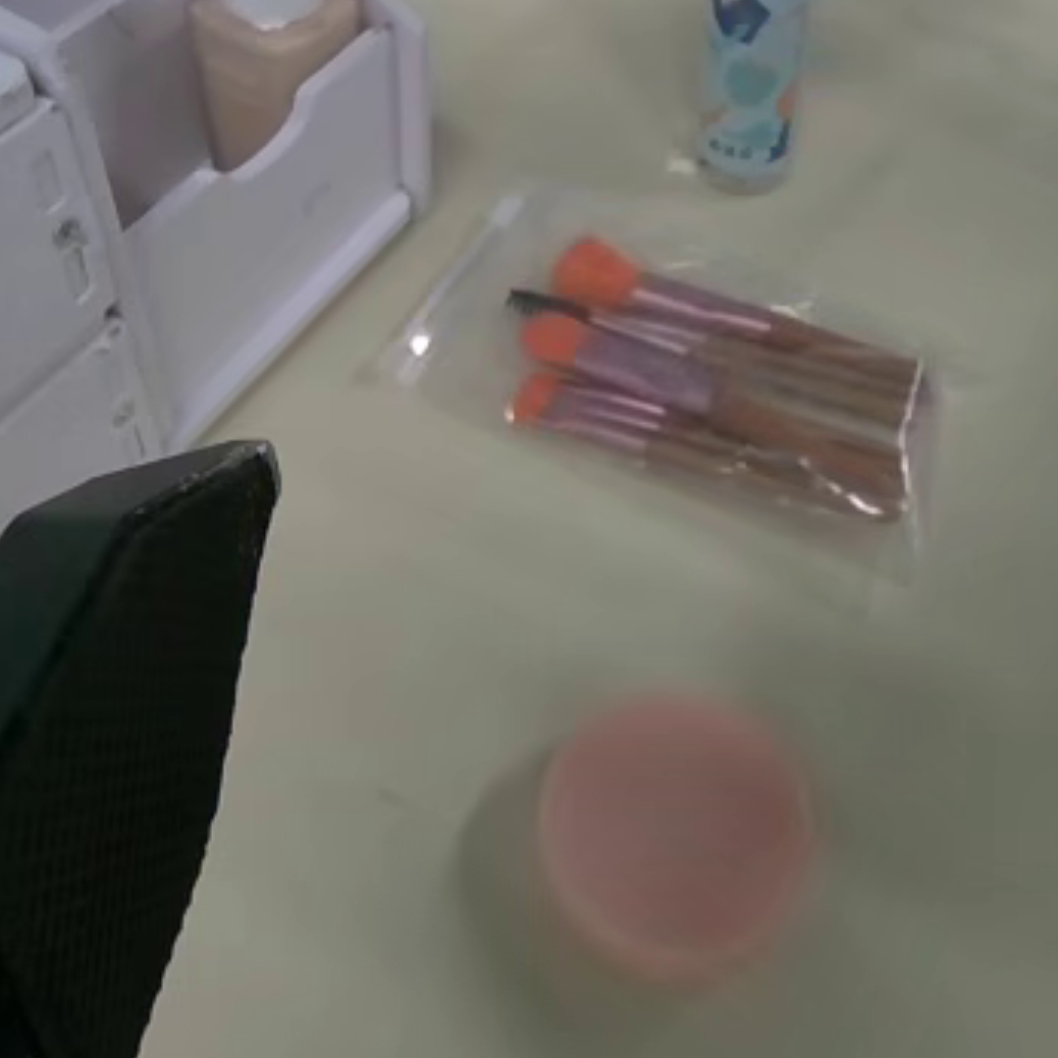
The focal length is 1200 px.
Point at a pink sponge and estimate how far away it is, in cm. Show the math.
Pixel: (674, 802)
Endpoints: (675, 698), (675, 983)
Size in the image = 983 - 698 = 285 px
Real size ≈ 5.8 cm
Depth = focal length · real size / size in the image = 1200 · 5.8 / 285 = 24.4 cm
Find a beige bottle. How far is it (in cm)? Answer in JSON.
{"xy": [273, 25], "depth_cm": 29.5}
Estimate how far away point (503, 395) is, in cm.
32.8
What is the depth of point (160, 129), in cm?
29.6
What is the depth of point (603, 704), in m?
0.27
